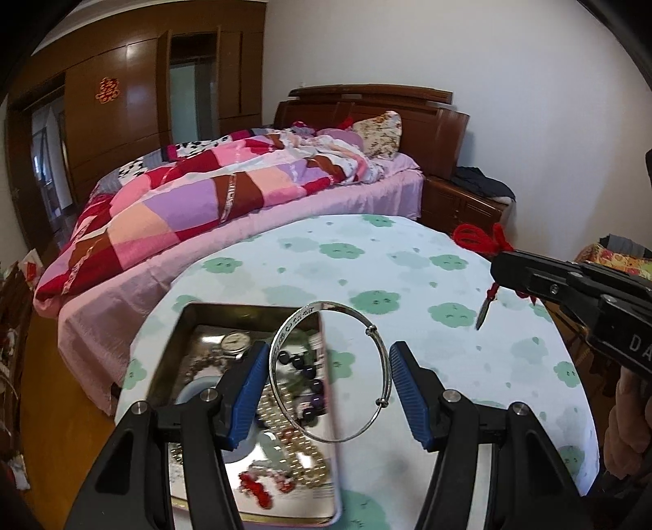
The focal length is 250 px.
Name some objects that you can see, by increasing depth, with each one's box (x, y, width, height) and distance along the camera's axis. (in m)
- red string ornament: [452, 223, 85, 82]; 0.122 m
- pearl necklace: [257, 384, 71, 104]; 0.166 m
- dark bead bracelet: [278, 350, 48, 76]; 0.189 m
- colorful patchwork blanket: [35, 130, 348, 170]; 0.649 m
- dark folded clothing: [451, 167, 65, 34]; 1.283 m
- wooden bed: [274, 84, 195, 95]; 1.303 m
- brown wooden nightstand: [419, 176, 94, 59]; 1.343 m
- floral pillow: [351, 111, 51, 48]; 1.419 m

